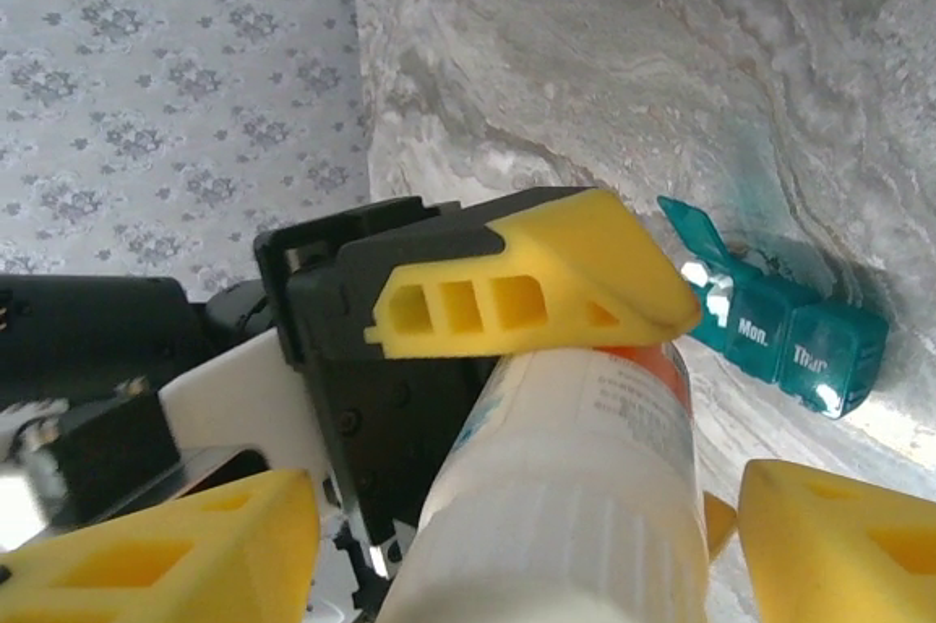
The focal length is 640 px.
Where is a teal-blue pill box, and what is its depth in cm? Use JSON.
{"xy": [787, 328], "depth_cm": 25.0}
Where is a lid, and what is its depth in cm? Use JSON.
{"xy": [690, 231], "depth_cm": 26.6}
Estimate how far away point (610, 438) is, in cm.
8.9
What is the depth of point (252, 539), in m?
0.073
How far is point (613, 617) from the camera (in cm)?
6.5
